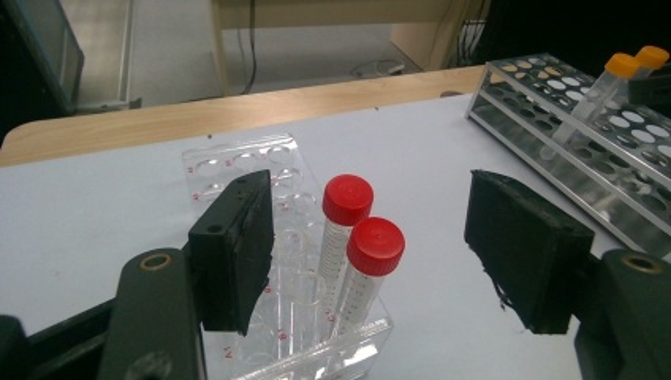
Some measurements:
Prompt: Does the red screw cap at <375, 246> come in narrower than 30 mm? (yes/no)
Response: yes

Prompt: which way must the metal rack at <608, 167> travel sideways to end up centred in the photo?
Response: left

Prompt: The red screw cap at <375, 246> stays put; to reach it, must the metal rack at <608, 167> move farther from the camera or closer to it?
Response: closer

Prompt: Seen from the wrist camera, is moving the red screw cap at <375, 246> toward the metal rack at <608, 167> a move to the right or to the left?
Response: right

